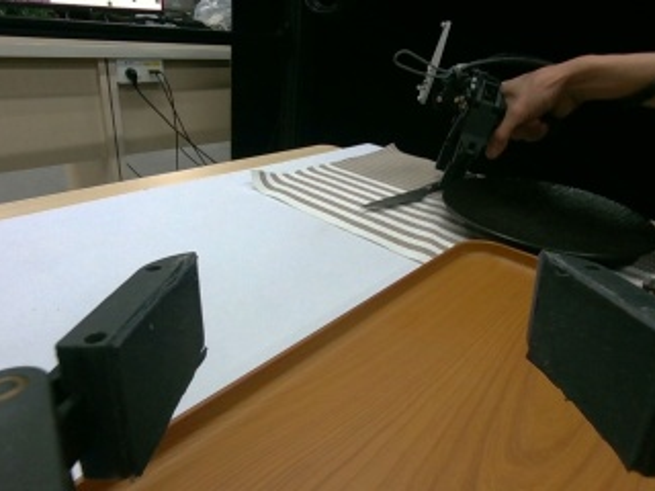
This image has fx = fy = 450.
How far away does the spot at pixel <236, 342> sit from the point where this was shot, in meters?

The camera is 0.271 m from the spot at pixel <236, 342>.

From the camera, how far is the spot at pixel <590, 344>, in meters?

Around 0.080 m.

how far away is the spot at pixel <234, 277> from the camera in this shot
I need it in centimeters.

34.0 cm from the camera.

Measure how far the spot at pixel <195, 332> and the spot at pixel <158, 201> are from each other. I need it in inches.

Somewhere around 15.8 in.

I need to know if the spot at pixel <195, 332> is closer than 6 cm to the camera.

no

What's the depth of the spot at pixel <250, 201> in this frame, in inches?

Approximately 19.2 in.

